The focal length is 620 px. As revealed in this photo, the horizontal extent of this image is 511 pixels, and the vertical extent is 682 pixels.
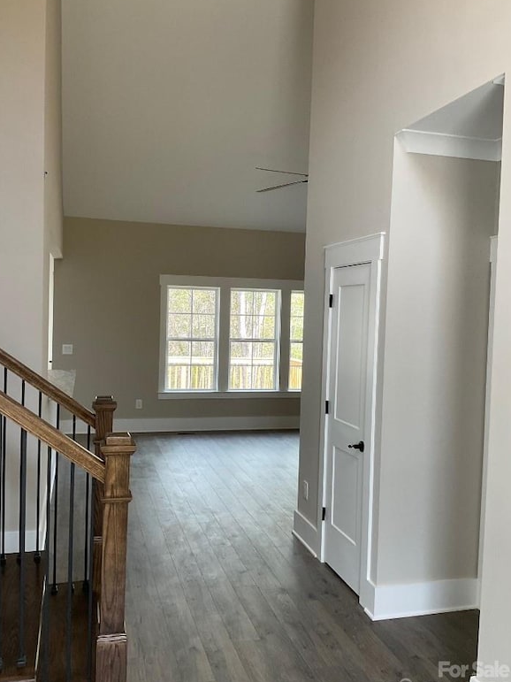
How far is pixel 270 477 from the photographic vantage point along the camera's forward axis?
6320 mm

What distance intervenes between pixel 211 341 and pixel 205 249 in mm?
1302

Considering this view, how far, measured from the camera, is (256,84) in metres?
6.08

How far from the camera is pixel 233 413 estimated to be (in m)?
8.85

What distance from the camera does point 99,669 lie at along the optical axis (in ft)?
7.06

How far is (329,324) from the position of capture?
13.6ft

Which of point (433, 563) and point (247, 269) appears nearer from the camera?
point (433, 563)

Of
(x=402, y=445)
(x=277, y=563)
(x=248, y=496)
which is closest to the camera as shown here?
(x=402, y=445)

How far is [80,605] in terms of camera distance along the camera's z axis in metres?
2.81

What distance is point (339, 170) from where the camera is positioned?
398 centimetres

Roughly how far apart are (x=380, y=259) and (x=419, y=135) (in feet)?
2.20

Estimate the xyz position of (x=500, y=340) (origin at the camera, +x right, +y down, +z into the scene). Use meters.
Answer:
(0.96, 0.00, 2.42)

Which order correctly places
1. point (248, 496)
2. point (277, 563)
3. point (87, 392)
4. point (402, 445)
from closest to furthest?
point (402, 445)
point (277, 563)
point (248, 496)
point (87, 392)

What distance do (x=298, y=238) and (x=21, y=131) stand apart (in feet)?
18.2

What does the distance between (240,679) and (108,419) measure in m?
1.32

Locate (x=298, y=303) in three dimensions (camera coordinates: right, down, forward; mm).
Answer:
(633, -549, 9115)

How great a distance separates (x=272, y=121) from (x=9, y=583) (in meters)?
5.25

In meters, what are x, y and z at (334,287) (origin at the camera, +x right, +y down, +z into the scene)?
(0.52, -0.35, 4.08)

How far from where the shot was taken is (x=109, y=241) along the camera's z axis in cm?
816

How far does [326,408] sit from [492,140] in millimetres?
1909

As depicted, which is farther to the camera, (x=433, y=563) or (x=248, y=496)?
(x=248, y=496)

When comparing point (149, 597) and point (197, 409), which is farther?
point (197, 409)

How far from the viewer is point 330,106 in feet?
13.6
